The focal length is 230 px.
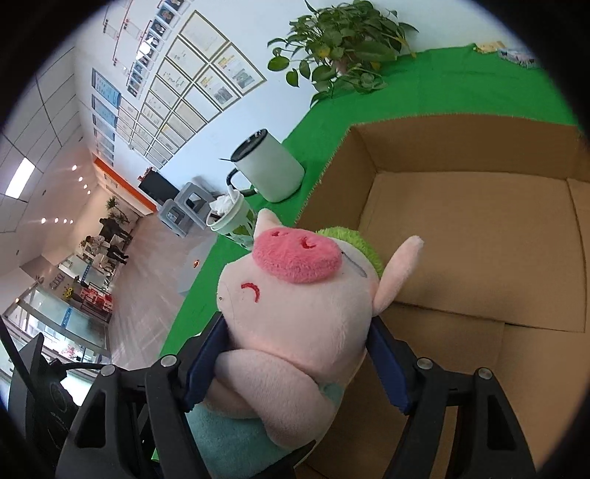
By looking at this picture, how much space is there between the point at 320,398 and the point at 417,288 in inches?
5.31

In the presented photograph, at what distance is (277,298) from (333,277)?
0.084 feet

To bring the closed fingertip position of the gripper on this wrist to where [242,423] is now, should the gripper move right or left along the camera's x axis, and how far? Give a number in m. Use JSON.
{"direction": "left", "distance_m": 0.025}

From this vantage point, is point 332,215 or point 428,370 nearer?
point 428,370

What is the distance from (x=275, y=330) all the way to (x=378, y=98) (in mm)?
541

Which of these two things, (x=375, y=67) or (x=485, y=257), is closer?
(x=485, y=257)

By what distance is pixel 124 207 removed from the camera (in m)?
5.019

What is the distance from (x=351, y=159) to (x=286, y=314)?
0.202 meters

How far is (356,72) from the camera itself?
0.474 m

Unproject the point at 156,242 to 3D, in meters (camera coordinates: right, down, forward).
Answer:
(-2.496, -0.228, 3.449)

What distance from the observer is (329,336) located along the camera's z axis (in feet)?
0.276

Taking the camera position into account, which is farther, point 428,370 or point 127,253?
point 127,253

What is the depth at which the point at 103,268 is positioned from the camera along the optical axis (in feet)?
14.622

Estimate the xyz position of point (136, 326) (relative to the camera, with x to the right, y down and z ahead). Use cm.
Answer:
(-210.4, 92.3, 229.9)

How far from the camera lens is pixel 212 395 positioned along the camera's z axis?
2.96 inches

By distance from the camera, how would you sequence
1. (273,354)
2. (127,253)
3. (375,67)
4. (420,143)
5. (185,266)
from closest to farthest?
(273,354) → (420,143) → (375,67) → (185,266) → (127,253)

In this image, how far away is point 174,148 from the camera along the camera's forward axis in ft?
6.200

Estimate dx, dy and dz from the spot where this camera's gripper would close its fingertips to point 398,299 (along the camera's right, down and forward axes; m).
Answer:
(0.084, 0.001, 0.048)

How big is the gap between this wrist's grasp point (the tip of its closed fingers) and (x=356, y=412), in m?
0.100

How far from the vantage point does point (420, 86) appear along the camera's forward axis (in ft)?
1.134

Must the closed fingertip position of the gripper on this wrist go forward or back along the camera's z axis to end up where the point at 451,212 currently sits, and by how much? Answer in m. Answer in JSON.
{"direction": "forward", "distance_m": 0.056}

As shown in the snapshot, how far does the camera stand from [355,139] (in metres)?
0.230

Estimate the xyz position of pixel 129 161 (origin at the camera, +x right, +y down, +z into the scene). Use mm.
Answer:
(-2705, -1506, 2649)

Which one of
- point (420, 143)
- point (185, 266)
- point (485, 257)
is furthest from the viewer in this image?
point (185, 266)

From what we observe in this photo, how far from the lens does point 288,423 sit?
0.229ft

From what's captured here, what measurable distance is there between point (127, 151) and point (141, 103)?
4.918 feet

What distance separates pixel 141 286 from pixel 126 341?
36.07 inches
